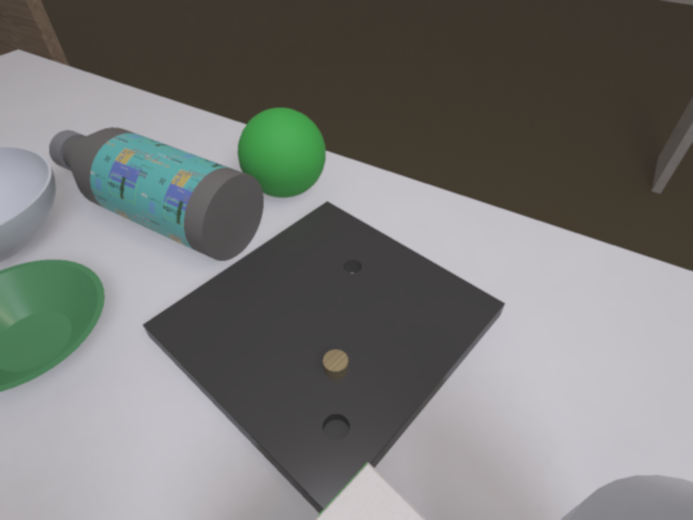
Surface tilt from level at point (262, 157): 64°
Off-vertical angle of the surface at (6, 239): 20°
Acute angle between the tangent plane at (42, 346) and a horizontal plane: 0°
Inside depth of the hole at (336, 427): 7 mm
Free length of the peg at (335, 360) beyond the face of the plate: 8 mm
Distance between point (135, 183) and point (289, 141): 104 mm
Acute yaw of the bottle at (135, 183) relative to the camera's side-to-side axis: 30°
